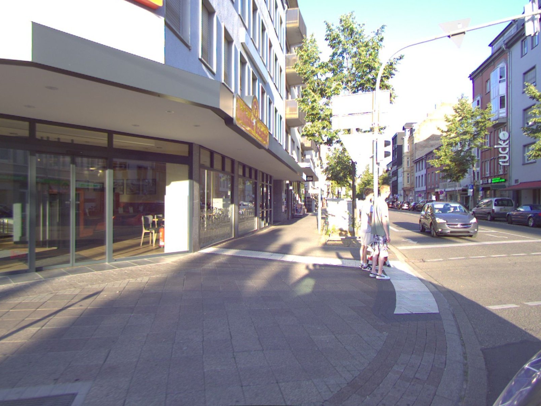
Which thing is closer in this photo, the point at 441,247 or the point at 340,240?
the point at 441,247

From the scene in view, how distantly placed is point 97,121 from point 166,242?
3.23m

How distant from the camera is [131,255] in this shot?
7127 millimetres

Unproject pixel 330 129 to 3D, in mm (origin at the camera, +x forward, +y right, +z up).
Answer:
(13912, 2463, 2937)

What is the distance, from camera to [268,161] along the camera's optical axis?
12916mm

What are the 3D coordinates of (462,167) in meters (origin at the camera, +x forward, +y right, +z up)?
(31.00, 17.52, 3.12)

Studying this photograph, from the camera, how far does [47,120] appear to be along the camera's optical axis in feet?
20.0

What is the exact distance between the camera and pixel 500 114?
3329 centimetres

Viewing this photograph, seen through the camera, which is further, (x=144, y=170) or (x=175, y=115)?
(x=144, y=170)

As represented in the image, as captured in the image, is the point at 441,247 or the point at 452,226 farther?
the point at 452,226

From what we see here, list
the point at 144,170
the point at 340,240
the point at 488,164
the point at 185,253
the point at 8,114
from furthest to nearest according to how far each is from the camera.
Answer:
the point at 488,164, the point at 144,170, the point at 340,240, the point at 185,253, the point at 8,114

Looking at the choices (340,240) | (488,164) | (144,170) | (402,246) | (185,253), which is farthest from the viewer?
(488,164)

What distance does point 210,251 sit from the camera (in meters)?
8.20

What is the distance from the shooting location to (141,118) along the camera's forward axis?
20.1ft

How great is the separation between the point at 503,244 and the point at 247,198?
32.3 feet

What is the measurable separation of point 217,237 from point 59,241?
430 centimetres

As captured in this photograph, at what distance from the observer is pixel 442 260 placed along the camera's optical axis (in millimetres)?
8797

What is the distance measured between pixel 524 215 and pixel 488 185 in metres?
15.3

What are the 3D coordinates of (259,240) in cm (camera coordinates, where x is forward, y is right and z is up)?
(1126, -37, -119)

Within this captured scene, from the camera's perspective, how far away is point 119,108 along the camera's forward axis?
5.54 m

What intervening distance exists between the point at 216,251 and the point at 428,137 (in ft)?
237

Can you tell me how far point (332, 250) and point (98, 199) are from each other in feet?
28.4

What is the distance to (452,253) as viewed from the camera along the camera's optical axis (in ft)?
31.6
